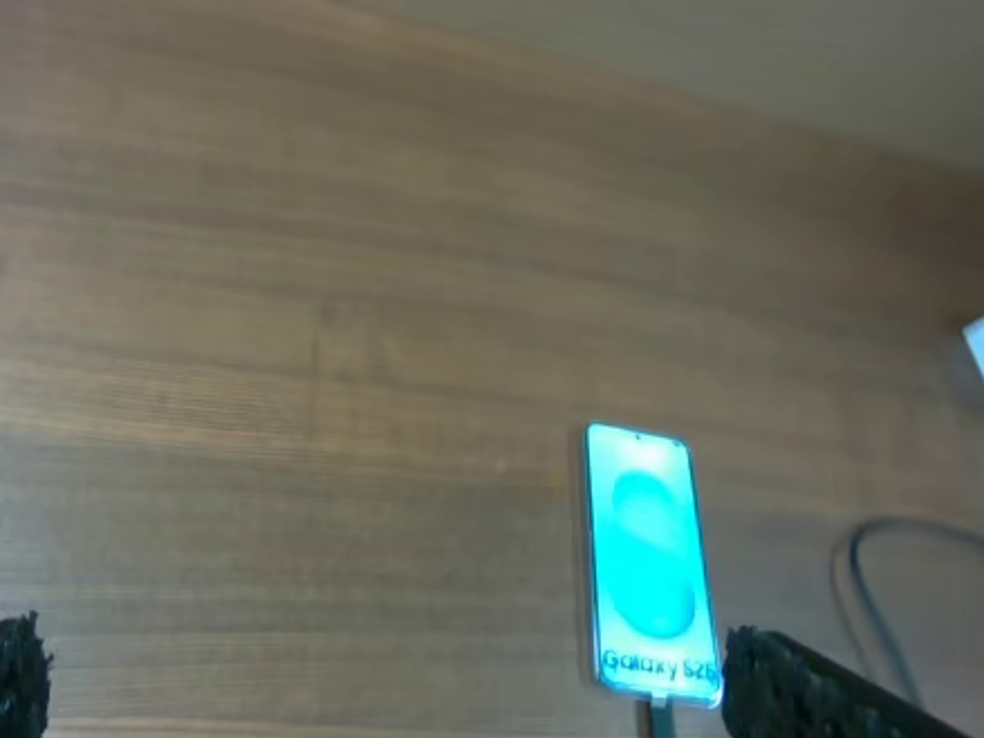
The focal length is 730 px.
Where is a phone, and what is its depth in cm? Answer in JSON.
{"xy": [655, 640], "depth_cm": 36.9}
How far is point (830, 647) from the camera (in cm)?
40.8
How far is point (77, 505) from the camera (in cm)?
32.6
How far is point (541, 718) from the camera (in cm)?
34.1
